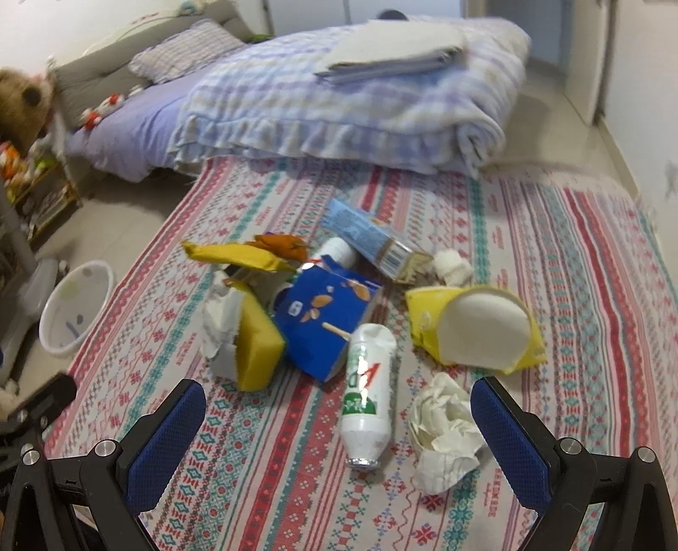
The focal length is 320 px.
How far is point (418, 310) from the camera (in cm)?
25.5
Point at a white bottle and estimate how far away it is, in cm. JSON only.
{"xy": [367, 403], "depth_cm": 21.3}
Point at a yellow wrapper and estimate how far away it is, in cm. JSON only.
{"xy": [233, 254], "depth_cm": 28.0}
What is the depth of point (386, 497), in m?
0.195
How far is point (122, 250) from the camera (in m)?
0.959
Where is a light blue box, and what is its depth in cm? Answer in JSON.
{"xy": [369, 237], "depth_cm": 29.8}
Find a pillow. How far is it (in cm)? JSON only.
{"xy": [187, 51], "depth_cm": 127.6}
